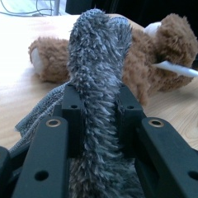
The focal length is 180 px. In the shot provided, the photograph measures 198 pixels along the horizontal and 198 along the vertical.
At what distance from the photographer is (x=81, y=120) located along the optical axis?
84 millimetres

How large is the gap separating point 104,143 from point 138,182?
2.3cm

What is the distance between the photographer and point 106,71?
0.324ft

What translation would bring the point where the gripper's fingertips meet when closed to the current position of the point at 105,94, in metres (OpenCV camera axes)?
(0.008, 0.002, -0.014)

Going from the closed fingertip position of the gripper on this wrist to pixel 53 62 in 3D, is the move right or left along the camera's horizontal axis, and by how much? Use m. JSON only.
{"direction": "left", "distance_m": 0.066}

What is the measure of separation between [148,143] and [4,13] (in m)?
2.348

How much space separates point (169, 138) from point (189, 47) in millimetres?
269

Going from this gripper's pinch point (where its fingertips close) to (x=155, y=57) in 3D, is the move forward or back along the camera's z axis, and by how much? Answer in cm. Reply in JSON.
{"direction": "forward", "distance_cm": 19.5}

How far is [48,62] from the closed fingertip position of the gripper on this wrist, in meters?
0.187

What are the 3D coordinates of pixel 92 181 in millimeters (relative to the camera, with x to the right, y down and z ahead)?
(-3, 38, 82)

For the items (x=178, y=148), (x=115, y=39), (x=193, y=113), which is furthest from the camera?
(x=193, y=113)

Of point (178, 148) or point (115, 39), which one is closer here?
point (178, 148)

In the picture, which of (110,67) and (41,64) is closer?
(110,67)

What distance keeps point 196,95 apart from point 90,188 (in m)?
0.387

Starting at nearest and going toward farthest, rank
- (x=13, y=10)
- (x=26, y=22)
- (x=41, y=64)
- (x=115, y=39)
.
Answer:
(x=115, y=39) → (x=41, y=64) → (x=26, y=22) → (x=13, y=10)

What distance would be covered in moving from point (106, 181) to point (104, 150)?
0.014 meters

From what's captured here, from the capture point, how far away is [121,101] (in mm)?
89

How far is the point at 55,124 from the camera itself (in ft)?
0.251

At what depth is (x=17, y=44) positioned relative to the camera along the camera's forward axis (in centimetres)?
37.9

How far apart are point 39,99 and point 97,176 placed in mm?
219

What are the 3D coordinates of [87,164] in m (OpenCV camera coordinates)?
(-0.005, 0.031, 0.084)

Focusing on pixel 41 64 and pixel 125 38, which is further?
pixel 41 64

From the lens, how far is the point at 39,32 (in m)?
0.449

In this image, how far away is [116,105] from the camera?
0.304 ft

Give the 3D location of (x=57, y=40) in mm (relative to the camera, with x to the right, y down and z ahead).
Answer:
(-66, -92, 279)

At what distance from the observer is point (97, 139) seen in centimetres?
8.6

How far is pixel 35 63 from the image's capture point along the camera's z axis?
0.281m
